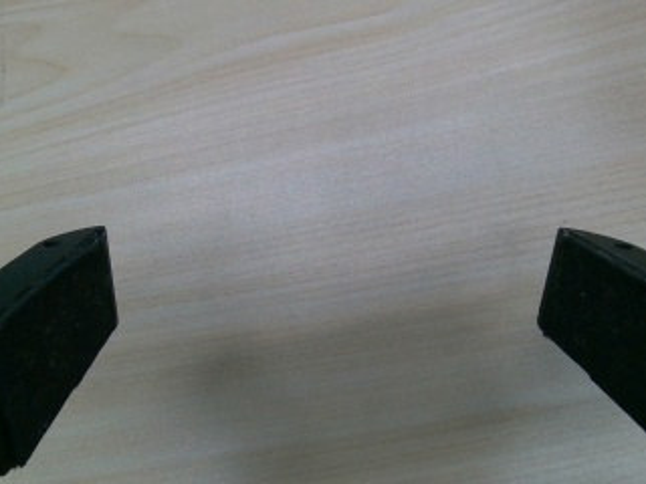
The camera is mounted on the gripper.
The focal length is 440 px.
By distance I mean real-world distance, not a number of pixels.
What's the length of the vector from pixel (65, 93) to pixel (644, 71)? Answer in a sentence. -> The 3D distance between pixel (65, 93) and pixel (644, 71) comes to 18.1 cm.
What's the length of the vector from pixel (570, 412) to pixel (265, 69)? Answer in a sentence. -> The 3D distance between pixel (570, 412) and pixel (265, 69) comes to 12.8 cm.
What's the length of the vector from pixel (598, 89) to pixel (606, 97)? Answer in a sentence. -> The 3D distance between pixel (598, 89) and pixel (606, 97) comes to 0.3 cm.
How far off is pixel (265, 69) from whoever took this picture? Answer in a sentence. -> The camera is separated from pixel (265, 69) by 14.0 cm.
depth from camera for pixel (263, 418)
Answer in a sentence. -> The distance between the lens and pixel (263, 418) is 11.2 cm.
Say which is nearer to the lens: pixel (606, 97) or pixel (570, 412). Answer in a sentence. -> Between pixel (606, 97) and pixel (570, 412), the one more in the foreground is pixel (570, 412).
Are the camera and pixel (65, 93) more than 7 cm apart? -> yes
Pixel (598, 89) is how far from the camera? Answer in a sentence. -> Relative to the camera, pixel (598, 89) sits at a depth of 13.2 cm.
